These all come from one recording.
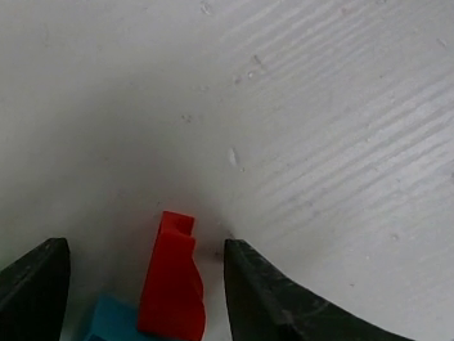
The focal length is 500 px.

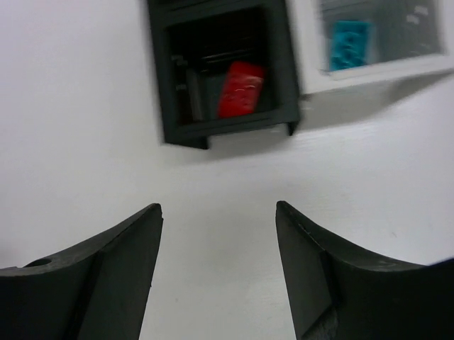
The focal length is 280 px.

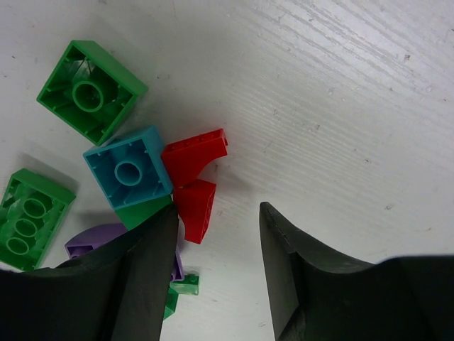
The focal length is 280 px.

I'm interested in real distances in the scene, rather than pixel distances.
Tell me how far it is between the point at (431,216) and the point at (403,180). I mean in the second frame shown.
4.9cm

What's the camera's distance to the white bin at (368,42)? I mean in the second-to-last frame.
28.1cm

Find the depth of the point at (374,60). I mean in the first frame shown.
13.8cm

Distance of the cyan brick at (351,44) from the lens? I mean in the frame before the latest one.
26.8cm

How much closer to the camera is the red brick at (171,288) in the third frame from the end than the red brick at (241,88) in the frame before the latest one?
13.1cm

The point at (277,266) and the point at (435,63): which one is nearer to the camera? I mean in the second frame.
the point at (435,63)

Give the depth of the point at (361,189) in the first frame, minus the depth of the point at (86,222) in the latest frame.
-2.3cm

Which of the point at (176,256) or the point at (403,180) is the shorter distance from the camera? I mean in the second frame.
the point at (403,180)

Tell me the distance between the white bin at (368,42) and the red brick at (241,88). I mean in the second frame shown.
14.1cm

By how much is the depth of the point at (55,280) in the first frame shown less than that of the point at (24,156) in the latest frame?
2.8cm

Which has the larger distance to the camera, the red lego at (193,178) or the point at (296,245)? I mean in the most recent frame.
the red lego at (193,178)

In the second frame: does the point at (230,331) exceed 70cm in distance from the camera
no

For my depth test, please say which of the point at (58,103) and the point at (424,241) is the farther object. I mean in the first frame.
the point at (424,241)

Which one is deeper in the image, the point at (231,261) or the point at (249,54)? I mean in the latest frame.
the point at (231,261)

